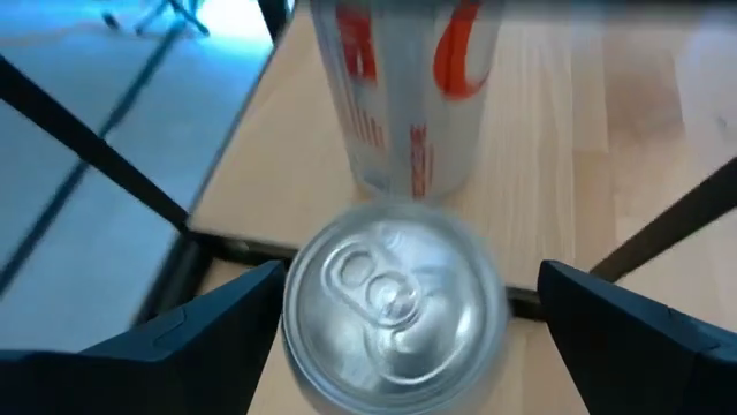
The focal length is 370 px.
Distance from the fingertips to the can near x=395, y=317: 2.2 cm.
